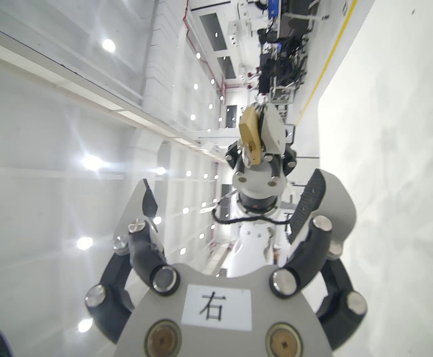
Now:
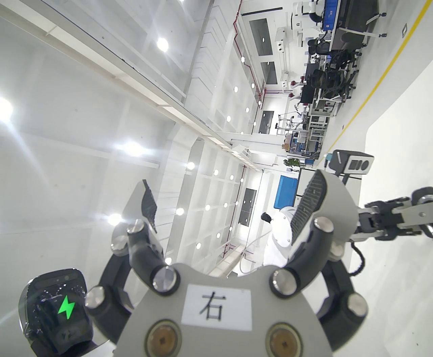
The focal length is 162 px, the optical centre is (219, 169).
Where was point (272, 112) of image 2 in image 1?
[235, 106]
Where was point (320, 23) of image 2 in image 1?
[266, 11]
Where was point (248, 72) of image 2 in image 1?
[206, 68]
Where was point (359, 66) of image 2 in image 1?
[307, 52]
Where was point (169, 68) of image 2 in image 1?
[120, 70]
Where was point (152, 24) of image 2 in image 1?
[95, 25]
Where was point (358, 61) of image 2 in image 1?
[305, 46]
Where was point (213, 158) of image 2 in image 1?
[184, 159]
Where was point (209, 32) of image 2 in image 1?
[158, 30]
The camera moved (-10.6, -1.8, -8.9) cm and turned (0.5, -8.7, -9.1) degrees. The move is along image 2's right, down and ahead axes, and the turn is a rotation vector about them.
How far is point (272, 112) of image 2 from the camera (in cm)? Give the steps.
Same point in image 1: (235, 106)
Lens distortion: small
With the camera's turn undone = (235, 106) rotated by (-0.5, 8.7, 9.1) degrees = (270, 111)
Disparity in x = 270 - 272 = -2 px, too small to triangulate
Depth ≈ 687.8 cm
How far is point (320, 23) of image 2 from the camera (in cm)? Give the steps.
Same point in image 1: (266, 11)
Lens distortion: too large to triangulate
Depth ≈ 301.9 cm
